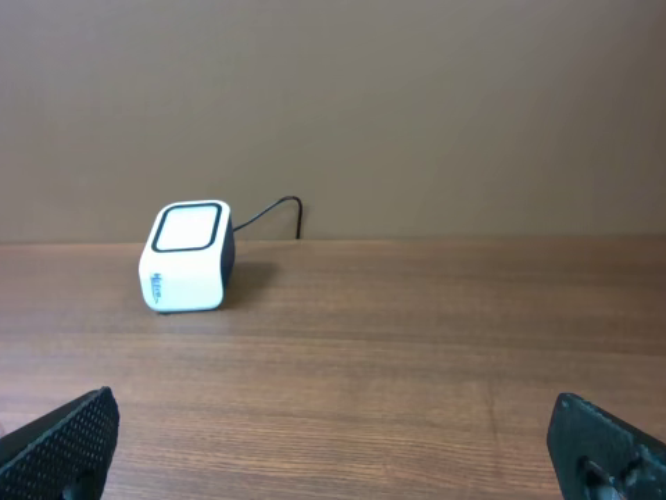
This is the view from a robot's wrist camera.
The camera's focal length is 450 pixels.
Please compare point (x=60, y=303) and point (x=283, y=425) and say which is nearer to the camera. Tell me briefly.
It looks like point (x=283, y=425) is nearer.
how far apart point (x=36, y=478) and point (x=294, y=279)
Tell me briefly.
About 46.9 centimetres.
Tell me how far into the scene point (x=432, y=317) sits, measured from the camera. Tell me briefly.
Around 45.0 centimetres.
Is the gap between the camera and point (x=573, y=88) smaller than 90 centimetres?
yep
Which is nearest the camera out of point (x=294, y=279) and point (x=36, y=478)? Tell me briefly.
Looks like point (x=36, y=478).
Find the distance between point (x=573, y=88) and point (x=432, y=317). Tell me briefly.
31.9 centimetres or so.
